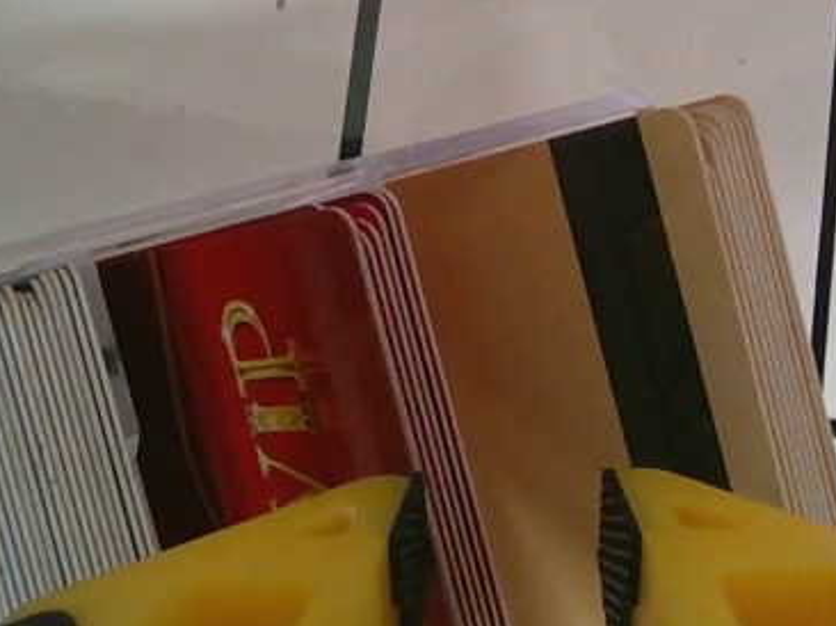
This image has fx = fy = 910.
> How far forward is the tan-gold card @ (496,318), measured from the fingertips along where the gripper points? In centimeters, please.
1.7 centimeters.
